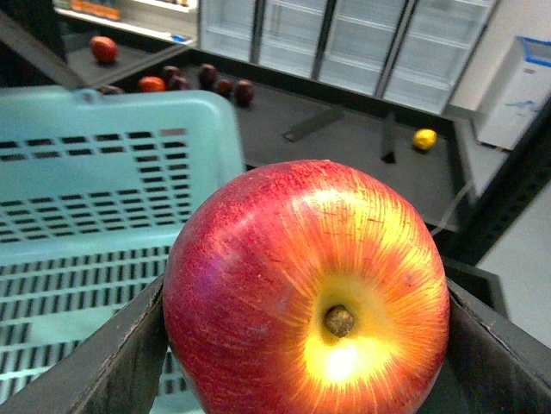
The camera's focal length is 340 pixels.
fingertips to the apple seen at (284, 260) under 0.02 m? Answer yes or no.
No

